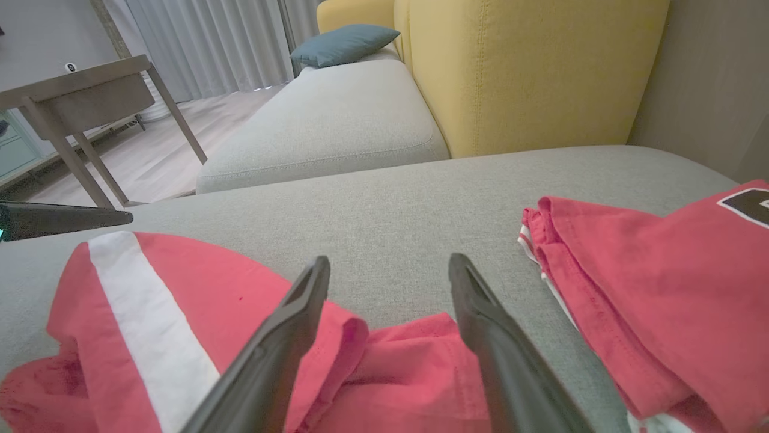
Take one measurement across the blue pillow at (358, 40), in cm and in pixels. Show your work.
Real size ≈ 52.6 cm
Edges: (298, 61), (392, 29)
Size in the image = √((392 - 298)² + (61 - 29)²) = 99 px
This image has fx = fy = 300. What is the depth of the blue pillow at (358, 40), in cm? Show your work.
Distance = focal length × real size / size in the image = 300 × 52.6 / 99 = 159.4 cm
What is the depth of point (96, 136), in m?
2.292
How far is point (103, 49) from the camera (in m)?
2.554
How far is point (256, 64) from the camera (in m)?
3.267
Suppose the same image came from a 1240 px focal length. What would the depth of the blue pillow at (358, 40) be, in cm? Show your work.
Distance = focal length × real size / size in the image = 1240 × 52.6 / 99 = 658.8 cm
